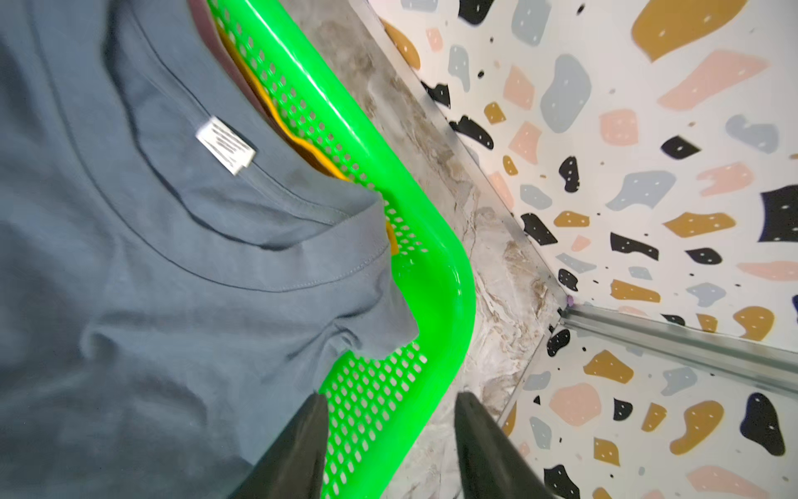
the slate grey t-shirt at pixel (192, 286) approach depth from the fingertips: 0.066 m
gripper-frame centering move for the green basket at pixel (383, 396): 0.008 m to the left and 0.090 m down
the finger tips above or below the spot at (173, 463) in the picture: above
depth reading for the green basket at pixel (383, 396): 0.200 m
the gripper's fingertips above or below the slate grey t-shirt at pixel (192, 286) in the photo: below
